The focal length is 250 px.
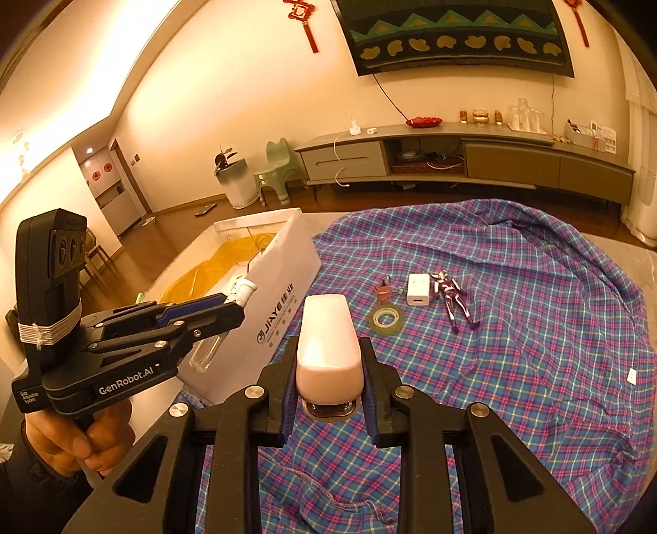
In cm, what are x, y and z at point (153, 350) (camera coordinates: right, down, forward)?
(-8.7, 3.6, 10.0)

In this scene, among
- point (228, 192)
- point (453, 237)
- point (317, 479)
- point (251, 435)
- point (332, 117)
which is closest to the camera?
point (251, 435)

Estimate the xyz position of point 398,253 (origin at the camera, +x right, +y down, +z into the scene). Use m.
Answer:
(0.117, -0.043, 0.410)

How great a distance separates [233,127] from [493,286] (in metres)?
2.583

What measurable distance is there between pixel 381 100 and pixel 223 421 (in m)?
1.855

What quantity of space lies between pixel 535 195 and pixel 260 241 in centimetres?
156.5

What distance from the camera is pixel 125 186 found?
3.784 metres

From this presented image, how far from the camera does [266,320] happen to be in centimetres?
31.9

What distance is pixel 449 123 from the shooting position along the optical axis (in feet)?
4.079

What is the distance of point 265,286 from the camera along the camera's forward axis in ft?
1.036

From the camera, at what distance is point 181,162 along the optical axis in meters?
2.772

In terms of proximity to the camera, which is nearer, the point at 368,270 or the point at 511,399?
the point at 511,399

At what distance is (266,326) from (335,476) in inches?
8.02

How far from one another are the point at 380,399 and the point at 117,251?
4.920 m

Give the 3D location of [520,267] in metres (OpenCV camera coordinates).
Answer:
(0.283, -0.017, 0.293)

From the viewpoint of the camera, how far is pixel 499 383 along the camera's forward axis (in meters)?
0.207

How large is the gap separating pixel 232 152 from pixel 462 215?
2505 millimetres

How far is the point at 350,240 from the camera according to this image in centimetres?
48.9

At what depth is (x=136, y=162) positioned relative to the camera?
3.291m

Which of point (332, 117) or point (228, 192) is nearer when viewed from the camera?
point (332, 117)

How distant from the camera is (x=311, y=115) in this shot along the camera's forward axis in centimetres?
167.8

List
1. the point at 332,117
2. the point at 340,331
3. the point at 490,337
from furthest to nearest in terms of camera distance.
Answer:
1. the point at 332,117
2. the point at 490,337
3. the point at 340,331

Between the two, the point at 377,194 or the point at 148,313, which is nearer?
the point at 148,313
